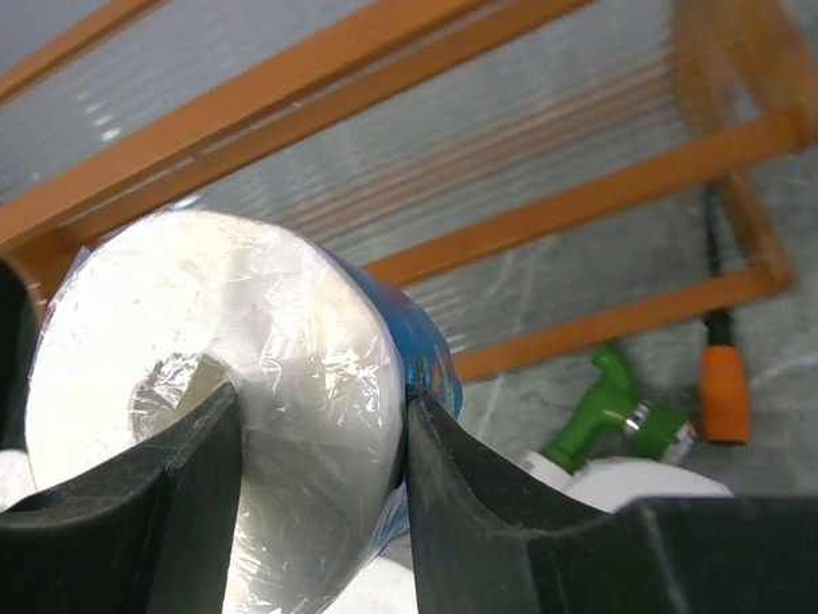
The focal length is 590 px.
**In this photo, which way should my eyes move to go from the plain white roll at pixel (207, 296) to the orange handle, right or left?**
right

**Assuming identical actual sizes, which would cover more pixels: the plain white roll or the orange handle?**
the plain white roll

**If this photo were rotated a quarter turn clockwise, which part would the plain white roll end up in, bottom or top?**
top

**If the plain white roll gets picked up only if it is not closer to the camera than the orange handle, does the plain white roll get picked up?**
no

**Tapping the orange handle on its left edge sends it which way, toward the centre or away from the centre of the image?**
away from the centre

